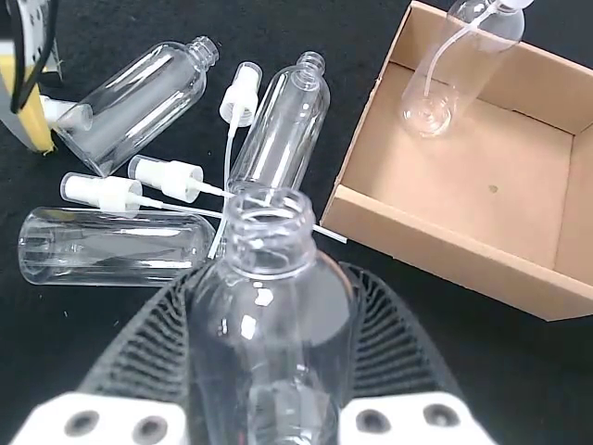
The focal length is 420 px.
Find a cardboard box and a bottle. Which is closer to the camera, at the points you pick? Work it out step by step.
Cardboard box: pixel (485, 206), depth ≈ 28.7 cm
Bottle: pixel (141, 101), depth ≈ 25.7 cm
Compare the depths: 25.7 < 28.7
Closer: bottle
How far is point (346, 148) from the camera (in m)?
0.28
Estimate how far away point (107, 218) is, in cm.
24.6
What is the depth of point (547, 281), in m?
0.21
